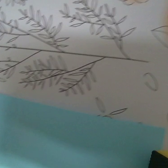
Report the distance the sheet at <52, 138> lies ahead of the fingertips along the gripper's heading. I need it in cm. Around 1.7 centimetres.
